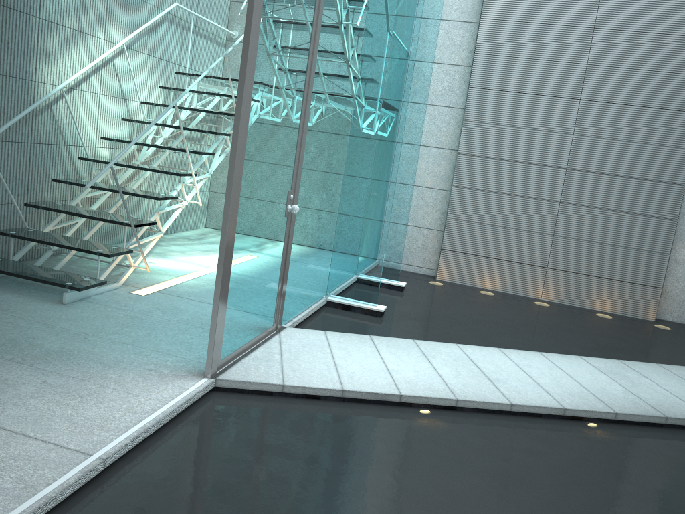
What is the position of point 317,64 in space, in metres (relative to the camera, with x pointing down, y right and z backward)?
(-0.94, -0.14, -3.24)

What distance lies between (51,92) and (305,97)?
190 centimetres

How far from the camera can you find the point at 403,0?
3.96 metres

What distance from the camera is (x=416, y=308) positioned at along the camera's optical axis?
459 cm

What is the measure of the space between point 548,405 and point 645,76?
3.61 metres

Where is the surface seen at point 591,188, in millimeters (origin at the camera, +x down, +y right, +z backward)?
(-434, 2248, -5364)

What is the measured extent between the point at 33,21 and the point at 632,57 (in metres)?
4.72

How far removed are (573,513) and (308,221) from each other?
211 centimetres

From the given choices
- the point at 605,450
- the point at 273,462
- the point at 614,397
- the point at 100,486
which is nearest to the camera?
the point at 100,486

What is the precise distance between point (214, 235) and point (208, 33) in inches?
79.9

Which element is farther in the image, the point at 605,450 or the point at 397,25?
the point at 397,25

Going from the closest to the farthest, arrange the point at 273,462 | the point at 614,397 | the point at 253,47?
1. the point at 273,462
2. the point at 253,47
3. the point at 614,397

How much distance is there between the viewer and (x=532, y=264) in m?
5.57

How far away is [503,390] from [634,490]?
0.77 meters

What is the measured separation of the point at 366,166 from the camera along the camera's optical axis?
13.6 ft

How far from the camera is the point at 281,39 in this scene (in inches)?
107

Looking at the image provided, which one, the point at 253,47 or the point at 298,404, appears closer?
the point at 253,47

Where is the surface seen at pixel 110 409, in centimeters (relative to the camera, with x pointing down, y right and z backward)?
(64, -85, -218)

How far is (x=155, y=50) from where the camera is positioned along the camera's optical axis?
5122 millimetres

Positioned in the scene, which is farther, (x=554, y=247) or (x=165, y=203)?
(x=554, y=247)

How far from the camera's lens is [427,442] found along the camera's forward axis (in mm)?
2411

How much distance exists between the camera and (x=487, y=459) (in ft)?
7.69

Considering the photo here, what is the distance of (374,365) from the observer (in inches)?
119
